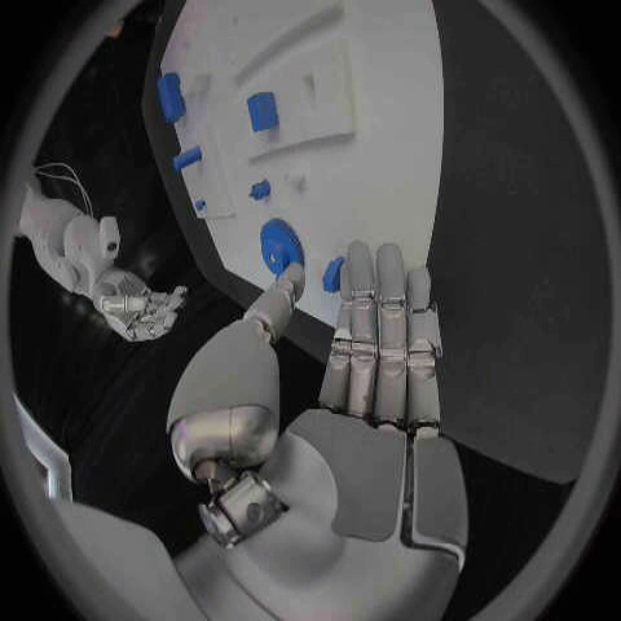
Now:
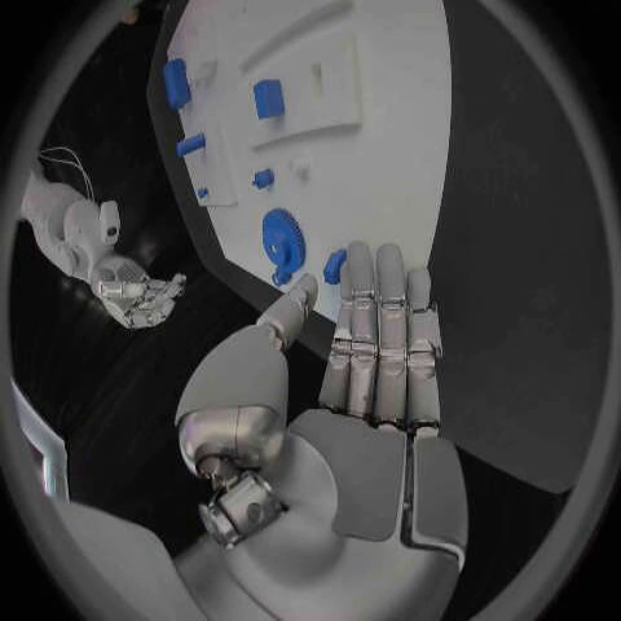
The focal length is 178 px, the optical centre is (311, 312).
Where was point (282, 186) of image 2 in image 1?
[279, 197]
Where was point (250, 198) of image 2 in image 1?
[247, 209]
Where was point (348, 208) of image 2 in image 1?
[345, 216]
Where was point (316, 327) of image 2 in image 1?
[317, 334]
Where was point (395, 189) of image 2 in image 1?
[390, 195]
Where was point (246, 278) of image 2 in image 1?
[246, 288]
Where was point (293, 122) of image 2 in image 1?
[287, 133]
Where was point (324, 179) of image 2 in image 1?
[320, 188]
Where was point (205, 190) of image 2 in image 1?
[202, 203]
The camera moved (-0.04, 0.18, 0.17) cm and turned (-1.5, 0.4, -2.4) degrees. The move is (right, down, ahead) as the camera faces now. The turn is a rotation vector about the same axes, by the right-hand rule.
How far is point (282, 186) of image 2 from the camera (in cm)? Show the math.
Match in image 1: (279, 197)
Lens distortion: too large to triangulate
Depth ≈ 15.0 cm
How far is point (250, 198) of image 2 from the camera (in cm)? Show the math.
Match in image 1: (247, 209)
Lens distortion: too large to triangulate
Depth ≈ 18.9 cm
